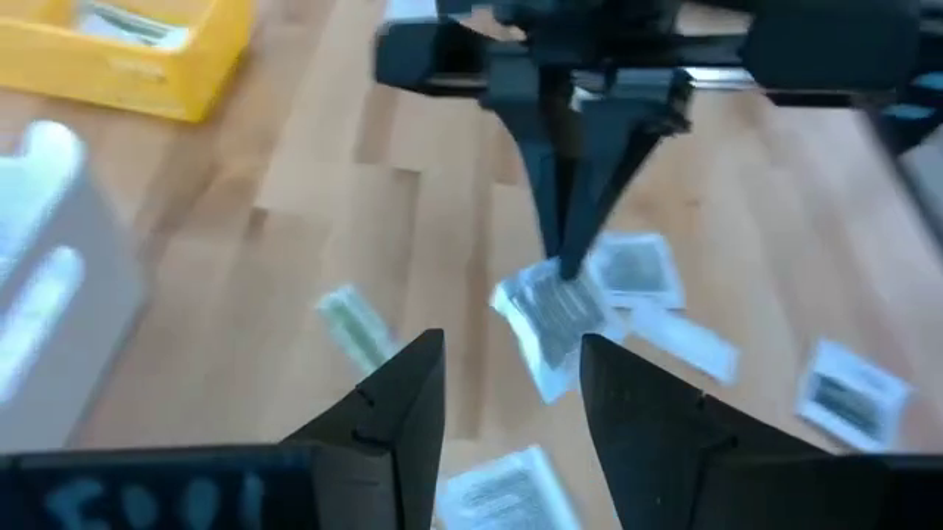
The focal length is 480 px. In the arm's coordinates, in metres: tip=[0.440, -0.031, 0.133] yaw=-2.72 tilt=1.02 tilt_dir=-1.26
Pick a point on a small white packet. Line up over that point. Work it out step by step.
Small white packet: pixel (852, 395)
Going straight down, the gripper lands at: (454, 482)
Error right in the picture ≈ 0.213 m
Error up in the picture ≈ 0.049 m
Picture right, in the arm's axes = (cos(yaw), sin(yaw)) = (cos(-2.72), sin(-2.72)) = (-0.912, -0.409)
Picture up, in the arm's axes = (-sin(yaw), cos(yaw)) = (0.409, -0.912)
Move = error right * picture right + error up * picture up = 0.213 * (-0.912, -0.409) + 0.049 * (0.409, -0.912) = (-0.174, -0.132) m
Target = tip + move = (0.440, -0.031) + (-0.174, -0.132) = (0.266, -0.163) m
Length of the move = sqrt((-0.174)^2 + (-0.132)^2) = 0.218 m
Lined up already (within 0.02 m)? 0.218 >= 0.02, so no
